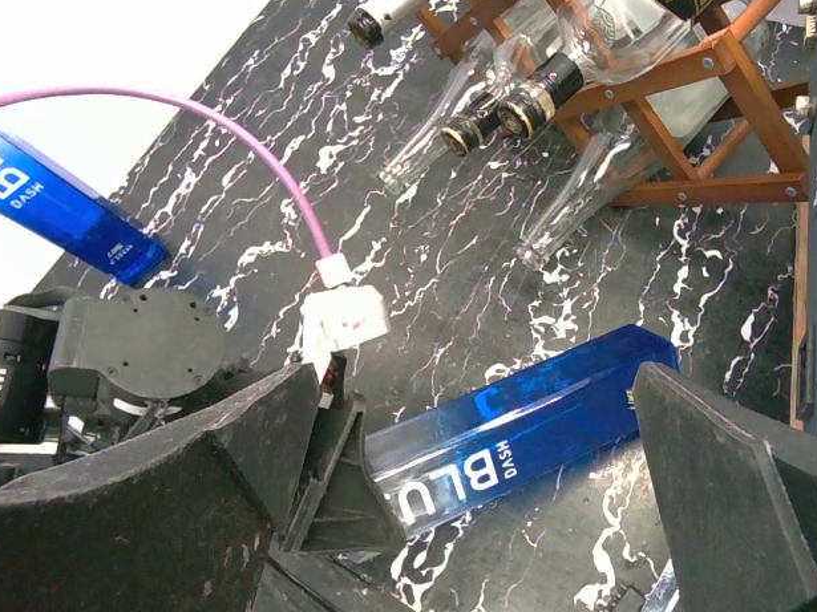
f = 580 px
Ignoring left-right and up-down, how far ahead of the fingers along the gripper's axis is the bottle @ [623, 31]?
approx. 29.3 cm
In which lateral direction, left or right, does the bottle @ [623, 31] sit relative to the gripper?
right
